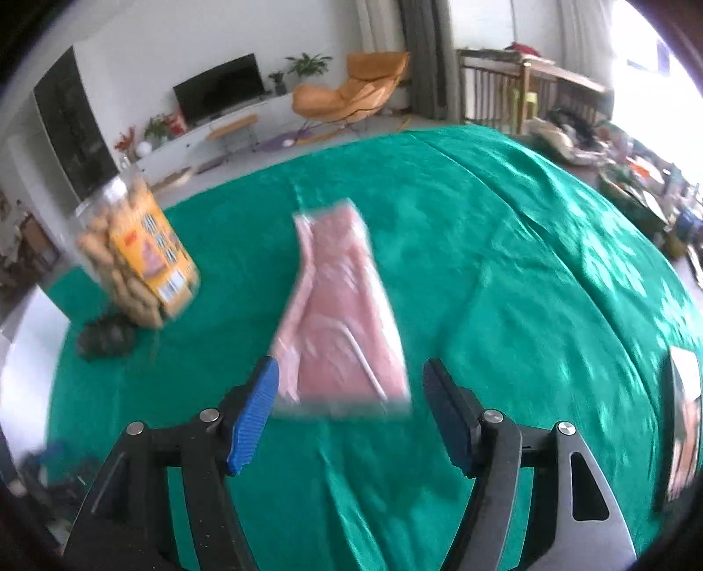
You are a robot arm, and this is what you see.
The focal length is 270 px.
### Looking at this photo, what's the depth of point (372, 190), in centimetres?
About 35.7 cm from the camera.

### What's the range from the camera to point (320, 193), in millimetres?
I'd say 375 mm.

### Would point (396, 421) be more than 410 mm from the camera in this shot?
no

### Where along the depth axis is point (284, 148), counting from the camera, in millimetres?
Depth: 2037 mm.

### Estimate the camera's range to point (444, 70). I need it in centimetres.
Roughly 165.3 cm.

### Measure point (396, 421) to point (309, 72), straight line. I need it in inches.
About 113.9 in apart.

